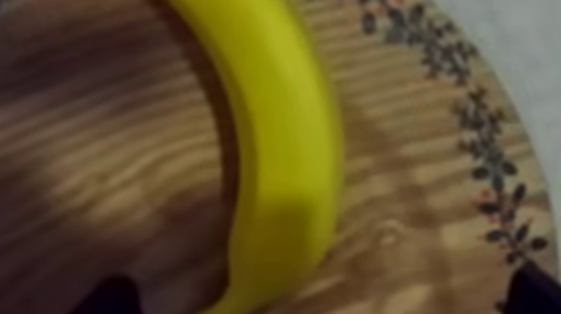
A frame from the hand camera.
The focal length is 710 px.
**How far back from the lens is the surface at (x=472, y=153)?**
Around 289 millimetres

**More than 600 millimetres between the camera and the surface at (x=189, y=15)?**
Nope

**Range to the surface at (x=118, y=155)?**
Around 252 millimetres

**Depth reading at the surface at (x=149, y=201)?**
Around 256 millimetres

**From the camera, how far is the surface at (x=275, y=101)?**
Around 230 millimetres

**Now determine: the surface at (x=134, y=169) or the surface at (x=558, y=151), which is farther from the camera?**
The surface at (x=558, y=151)

**Measure the surface at (x=149, y=201) to the surface at (x=118, y=155), straight line.**
Around 20 millimetres

**Not the pixel distance, the real one: how far is the surface at (x=472, y=153) from the surface at (x=275, y=101)?**
Around 102 millimetres

